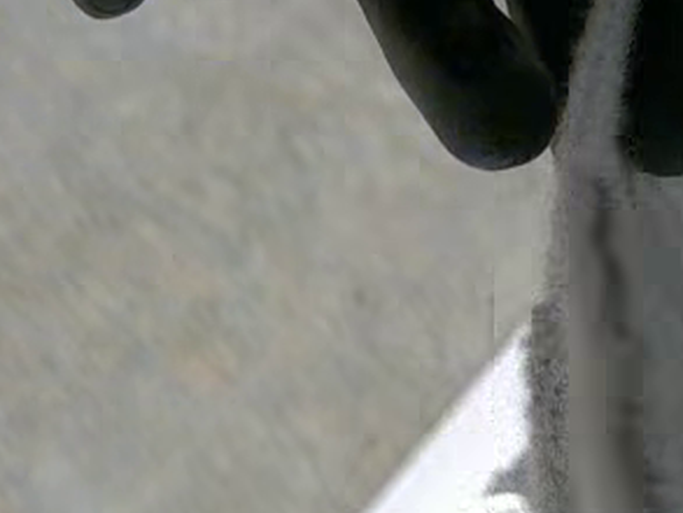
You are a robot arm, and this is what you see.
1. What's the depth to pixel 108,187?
Its depth is about 0.612 m.
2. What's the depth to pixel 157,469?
Its depth is about 0.616 m.
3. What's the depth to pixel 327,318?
Its depth is about 0.627 m.
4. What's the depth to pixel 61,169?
Its depth is about 0.608 m.
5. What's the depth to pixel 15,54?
Its depth is about 0.605 m.
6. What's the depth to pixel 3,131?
Its depth is about 0.605 m.
